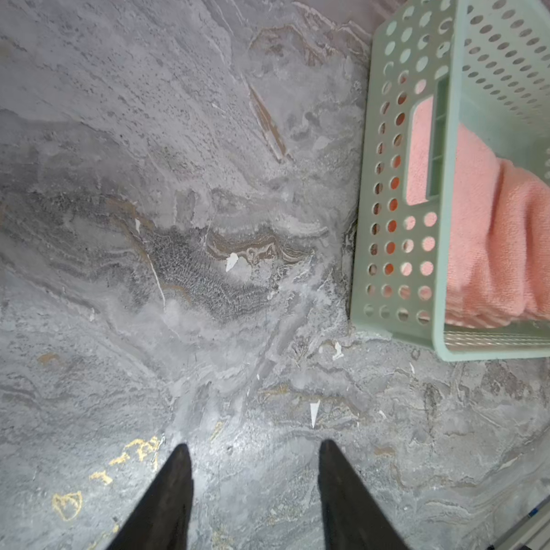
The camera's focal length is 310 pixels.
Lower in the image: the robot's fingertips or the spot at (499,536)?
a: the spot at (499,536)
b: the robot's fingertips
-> a
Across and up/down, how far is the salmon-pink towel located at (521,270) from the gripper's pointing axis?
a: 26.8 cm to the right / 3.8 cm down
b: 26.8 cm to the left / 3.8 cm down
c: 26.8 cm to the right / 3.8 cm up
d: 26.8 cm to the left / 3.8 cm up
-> a
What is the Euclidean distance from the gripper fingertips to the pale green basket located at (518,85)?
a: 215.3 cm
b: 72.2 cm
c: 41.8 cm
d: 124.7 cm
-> c
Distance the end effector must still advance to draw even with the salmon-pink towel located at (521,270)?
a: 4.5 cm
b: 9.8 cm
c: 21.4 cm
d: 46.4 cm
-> c
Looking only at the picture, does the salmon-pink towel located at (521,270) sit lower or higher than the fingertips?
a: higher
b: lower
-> a
